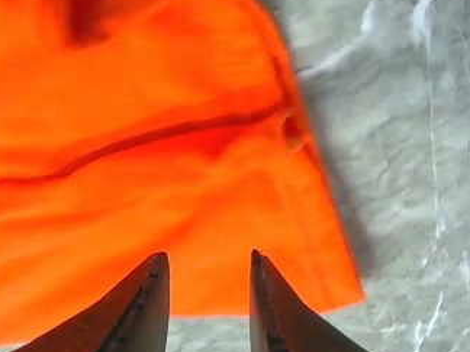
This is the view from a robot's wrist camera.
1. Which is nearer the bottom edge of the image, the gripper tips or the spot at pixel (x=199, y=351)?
The spot at pixel (x=199, y=351).
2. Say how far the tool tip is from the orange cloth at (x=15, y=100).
Around 4.4 inches.
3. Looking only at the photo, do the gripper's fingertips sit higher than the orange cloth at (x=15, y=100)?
No.
